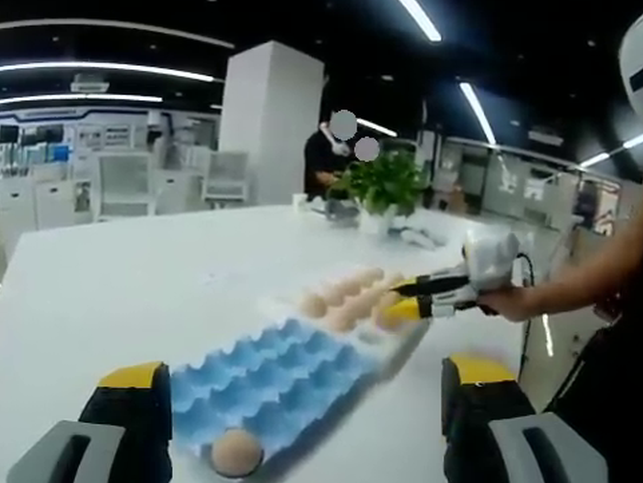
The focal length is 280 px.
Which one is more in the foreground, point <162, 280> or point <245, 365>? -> point <245, 365>
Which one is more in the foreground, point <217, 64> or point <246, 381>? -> point <246, 381>
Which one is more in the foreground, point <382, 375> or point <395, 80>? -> point <382, 375>
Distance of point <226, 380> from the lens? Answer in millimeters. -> approximately 264 mm
